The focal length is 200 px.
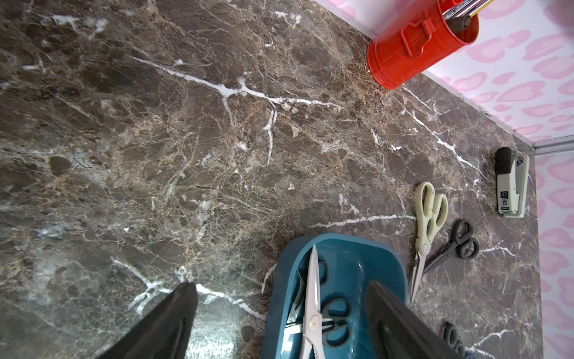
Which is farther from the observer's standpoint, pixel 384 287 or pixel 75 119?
pixel 75 119

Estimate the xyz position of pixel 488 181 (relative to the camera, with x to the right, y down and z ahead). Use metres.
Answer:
(0.483, 0.006, 0.467)

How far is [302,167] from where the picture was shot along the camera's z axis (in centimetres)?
28.4

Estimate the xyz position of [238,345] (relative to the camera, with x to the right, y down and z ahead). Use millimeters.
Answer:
(-48, 177, 228)

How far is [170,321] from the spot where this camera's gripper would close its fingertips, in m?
0.05

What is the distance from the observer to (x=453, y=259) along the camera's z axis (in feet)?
1.29

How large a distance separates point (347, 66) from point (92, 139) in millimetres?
358

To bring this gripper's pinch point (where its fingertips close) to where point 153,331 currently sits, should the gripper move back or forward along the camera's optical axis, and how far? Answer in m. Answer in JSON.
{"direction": "back", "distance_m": 0.032}

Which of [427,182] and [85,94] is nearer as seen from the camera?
[85,94]

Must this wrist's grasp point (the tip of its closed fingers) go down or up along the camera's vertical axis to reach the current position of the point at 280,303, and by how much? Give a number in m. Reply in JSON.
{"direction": "down", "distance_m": 0.065}

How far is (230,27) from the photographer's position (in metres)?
0.27

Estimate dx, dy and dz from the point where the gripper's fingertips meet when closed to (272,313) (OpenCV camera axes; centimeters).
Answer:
(-0.9, 8.6, 12.2)

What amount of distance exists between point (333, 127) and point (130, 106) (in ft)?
0.85

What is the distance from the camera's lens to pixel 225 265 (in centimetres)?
23.2

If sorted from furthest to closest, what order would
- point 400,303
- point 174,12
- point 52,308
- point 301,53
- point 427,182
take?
point 427,182, point 301,53, point 174,12, point 52,308, point 400,303

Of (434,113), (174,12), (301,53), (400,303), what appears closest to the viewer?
(400,303)

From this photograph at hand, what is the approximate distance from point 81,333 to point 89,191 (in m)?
0.12

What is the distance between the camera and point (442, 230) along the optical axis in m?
0.39

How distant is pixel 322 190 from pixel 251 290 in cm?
15.4

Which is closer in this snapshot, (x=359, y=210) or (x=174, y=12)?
(x=174, y=12)

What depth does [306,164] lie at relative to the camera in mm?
287

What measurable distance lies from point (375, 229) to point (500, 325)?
1.300ft

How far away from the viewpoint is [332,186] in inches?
11.81

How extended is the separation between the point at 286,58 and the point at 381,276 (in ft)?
1.03

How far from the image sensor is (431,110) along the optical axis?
1.356 feet

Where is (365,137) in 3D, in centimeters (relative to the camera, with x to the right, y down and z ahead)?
(14.1, -6.5, 33.5)

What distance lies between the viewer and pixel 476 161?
45.7 centimetres
